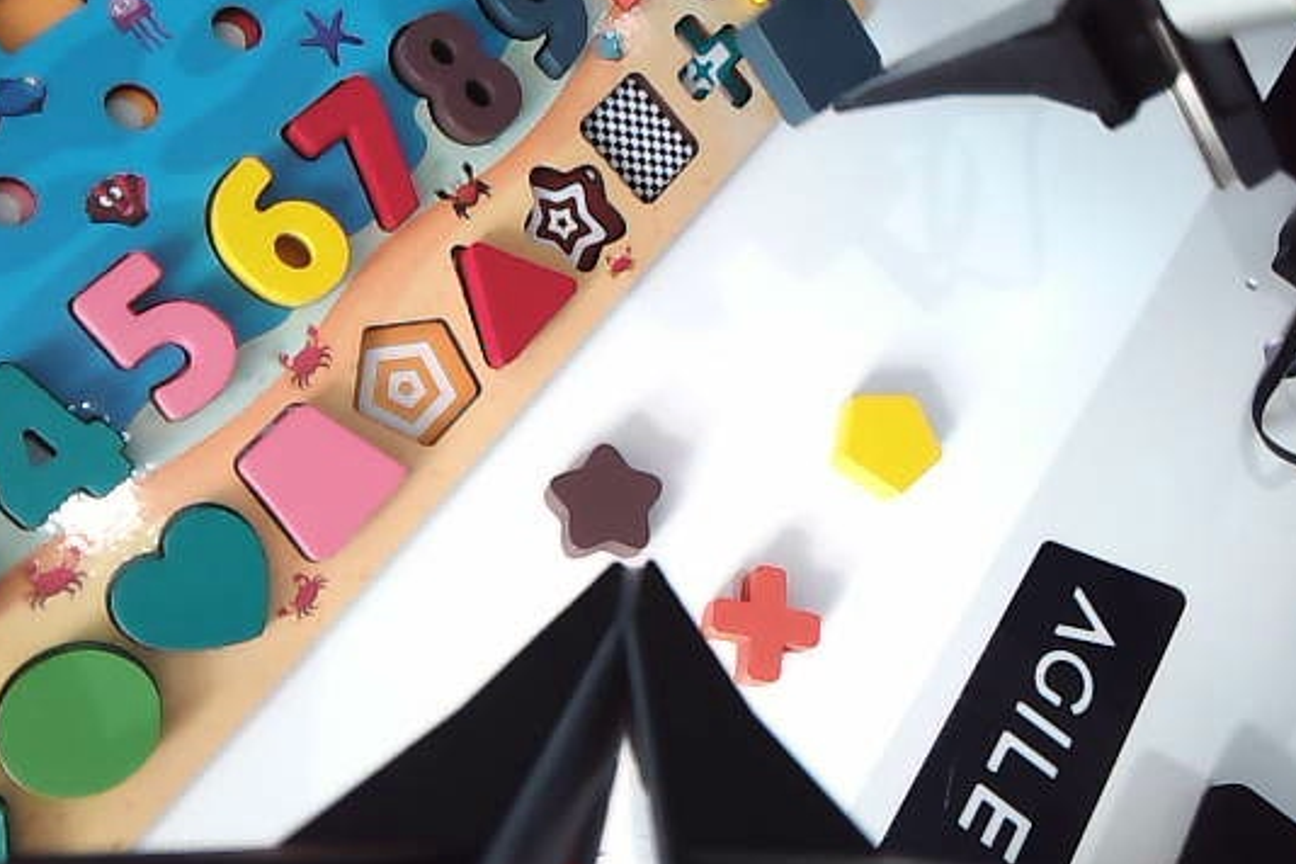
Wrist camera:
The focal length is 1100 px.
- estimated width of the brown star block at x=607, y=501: 3.5 cm
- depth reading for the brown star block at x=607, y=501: 33.3 cm
